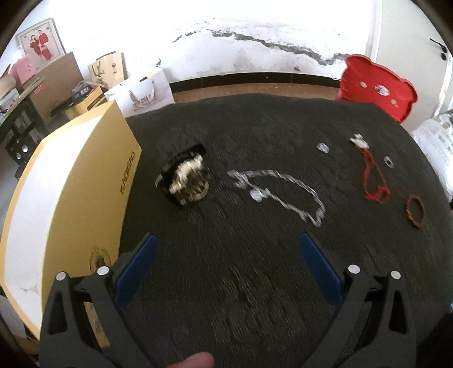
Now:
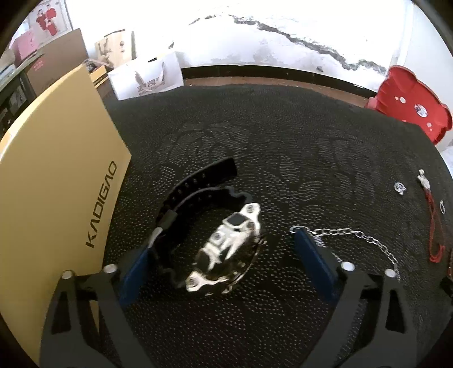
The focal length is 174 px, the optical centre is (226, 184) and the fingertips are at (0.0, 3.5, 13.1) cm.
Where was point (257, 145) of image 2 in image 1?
[220, 135]
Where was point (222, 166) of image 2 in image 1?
[195, 148]
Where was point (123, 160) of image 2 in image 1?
[137, 151]
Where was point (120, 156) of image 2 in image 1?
[136, 149]
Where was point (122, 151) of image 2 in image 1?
[136, 147]
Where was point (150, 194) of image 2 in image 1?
[153, 166]
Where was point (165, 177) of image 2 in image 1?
[162, 158]
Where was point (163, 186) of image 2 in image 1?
[161, 162]
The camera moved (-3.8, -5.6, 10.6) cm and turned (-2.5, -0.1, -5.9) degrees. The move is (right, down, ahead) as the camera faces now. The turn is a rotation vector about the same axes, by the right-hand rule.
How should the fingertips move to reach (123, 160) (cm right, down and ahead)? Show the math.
Same point in image 1: (137, 151)
Lens distortion: too large to triangulate
Depth by eye: about 14.2 cm
Right of the camera: about -9.7 cm
Down from the camera: about -2.2 cm
Offset = (right, down, depth) - fingertips = (-9.7, -2.2, 14.2) - (0.0, 3.5, 13.1) = (-9.7, -5.7, 1.1) cm
Between the fingers? no
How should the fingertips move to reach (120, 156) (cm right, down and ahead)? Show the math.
Same point in image 1: (136, 149)
Lens distortion: too large to triangulate
Depth by eye: about 13.6 cm
Right of the camera: about -9.7 cm
Down from the camera: about -2.6 cm
Offset = (right, down, depth) - fingertips = (-9.7, -2.6, 13.6) - (0.0, 3.5, 13.1) = (-9.7, -6.1, 0.5) cm
Between the fingers? no
